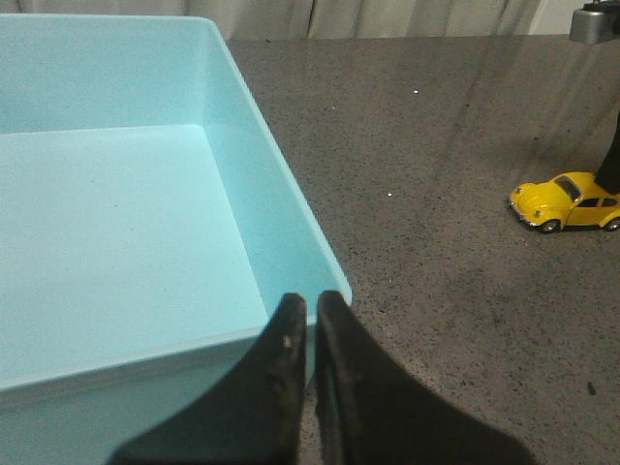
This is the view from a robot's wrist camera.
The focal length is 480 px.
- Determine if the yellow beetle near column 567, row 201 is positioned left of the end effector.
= No.
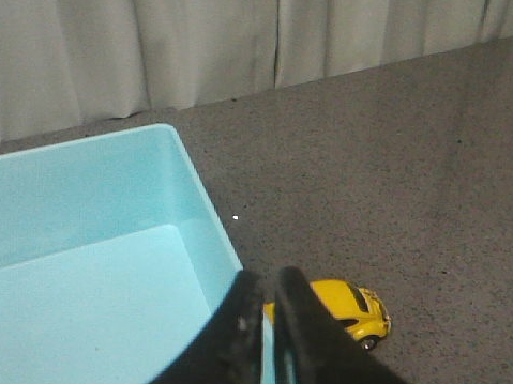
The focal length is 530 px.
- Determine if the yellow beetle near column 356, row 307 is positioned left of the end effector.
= No.
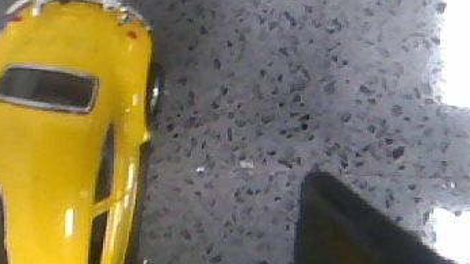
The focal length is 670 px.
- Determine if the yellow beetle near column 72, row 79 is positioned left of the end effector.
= Yes.
